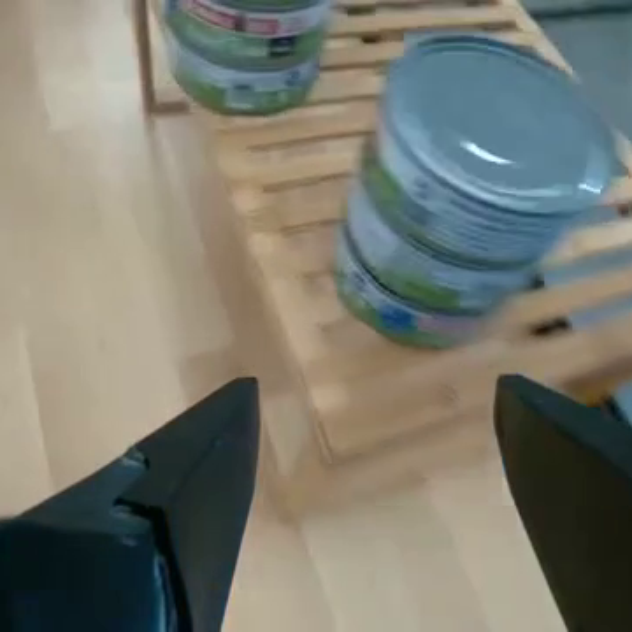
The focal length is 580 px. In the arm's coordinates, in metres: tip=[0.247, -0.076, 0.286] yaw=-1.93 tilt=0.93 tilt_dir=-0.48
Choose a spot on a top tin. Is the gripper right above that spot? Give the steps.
Top tin: at (488, 116)
Where the gripper would land: (252, 594)
Gap right in the picture ≈ 0.055 m
Gap up in the picture ≈ 0.125 m
Picture right, in the arm's axes = (cos(yaw), sin(yaw)) = (cos(-1.93), sin(-1.93)) = (-0.352, -0.936)
Picture up, in the arm's axes = (-sin(yaw), cos(yaw)) = (0.936, -0.352)
Move = gap right * picture right + gap up * picture up = 0.055 * (-0.352, -0.936) + 0.125 * (0.936, -0.352) = (0.098, -0.095) m
Target = tip + move = (0.247, -0.076) + (0.098, -0.095) = (0.345, -0.171) m
Length of the move = sqrt(0.098^2 + (-0.095)^2) = 0.136 m
Lined up (within 0.02 m)? 0.136 >= 0.02, so no
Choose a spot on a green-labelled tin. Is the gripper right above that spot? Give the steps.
Green-labelled tin: at (232, 90)
Where the gripper would land: (252, 594)
Gap right in the picture ≈ -0.039 m
Gap up in the picture ≈ 0.221 m
Picture right, in the arm's axes = (cos(yaw), sin(yaw)) = (cos(-1.93), sin(-1.93)) = (-0.352, -0.936)
Picture up, in the arm's axes = (-sin(yaw), cos(yaw)) = (0.936, -0.352)
Move = gap right * picture right + gap up * picture up = -0.039 * (-0.352, -0.936) + 0.221 * (0.936, -0.352) = (0.221, -0.041) m
Target = tip + move = (0.247, -0.076) + (0.221, -0.041) = (0.468, -0.117) m
Length of the move = sqrt(0.221^2 + (-0.041)^2) = 0.225 m
Lined up (within 0.02 m)? 0.225 >= 0.02, so no
